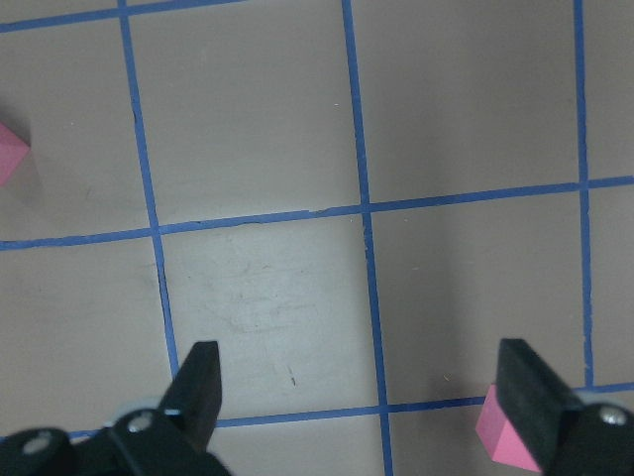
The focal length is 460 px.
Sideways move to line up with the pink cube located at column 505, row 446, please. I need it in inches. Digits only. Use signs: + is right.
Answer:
+6.7
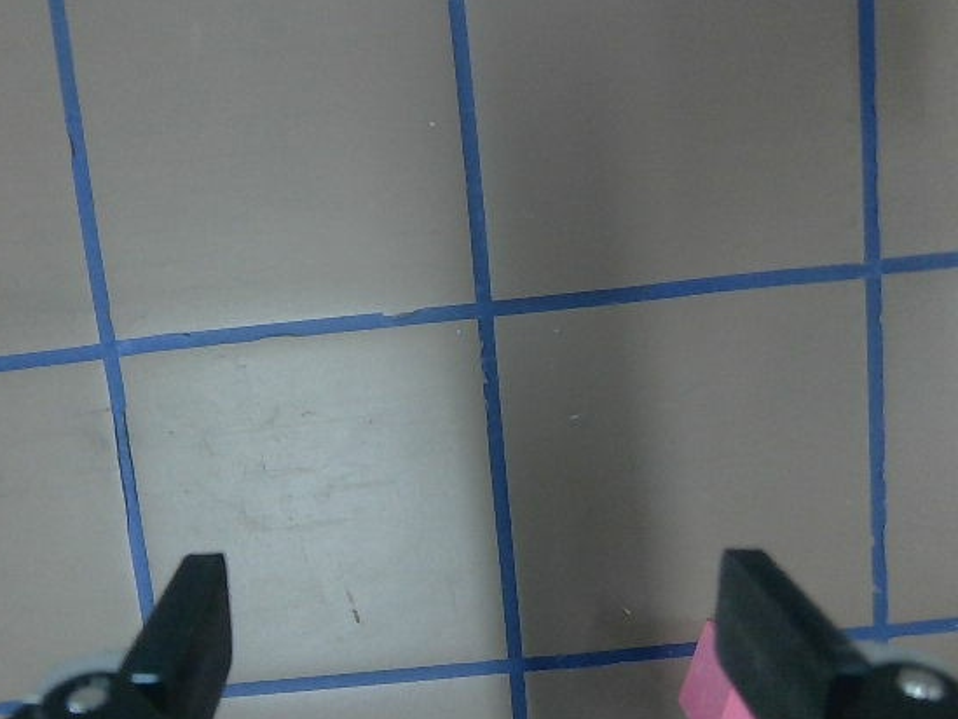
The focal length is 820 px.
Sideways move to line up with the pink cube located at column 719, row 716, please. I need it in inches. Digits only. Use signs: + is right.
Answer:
+6.4
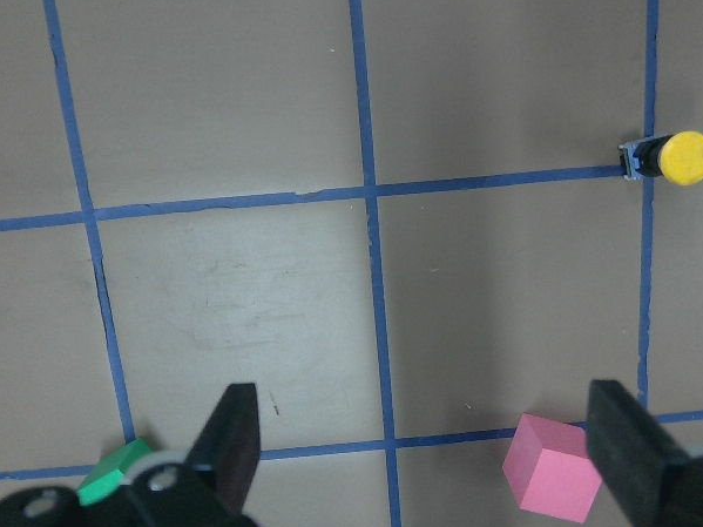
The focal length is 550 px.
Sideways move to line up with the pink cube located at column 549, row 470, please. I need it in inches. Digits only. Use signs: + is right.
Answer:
+4.8
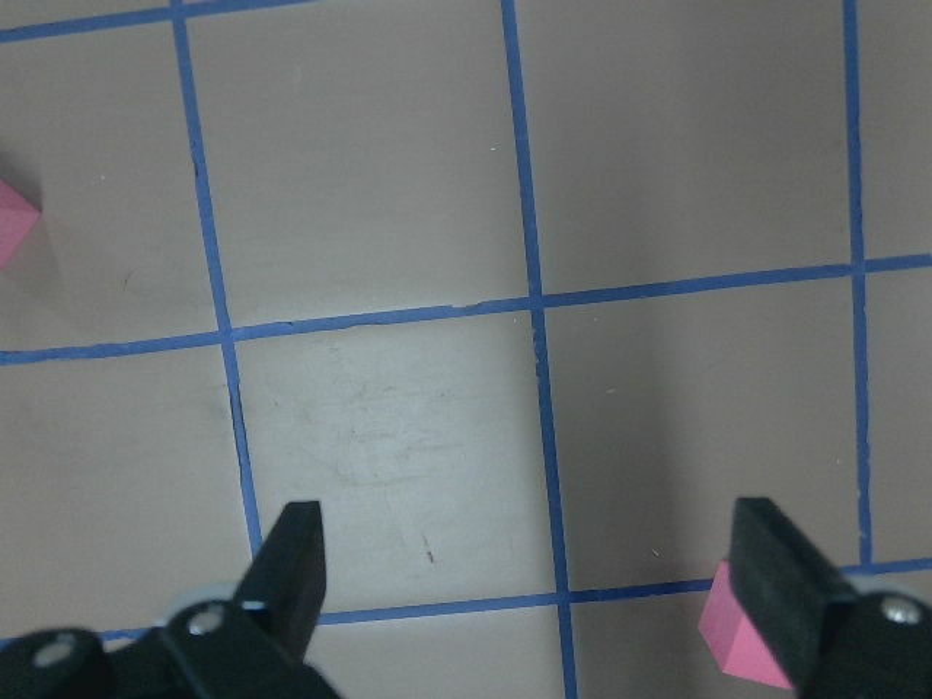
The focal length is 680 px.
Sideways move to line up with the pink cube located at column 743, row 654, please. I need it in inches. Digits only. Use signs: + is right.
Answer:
+6.7
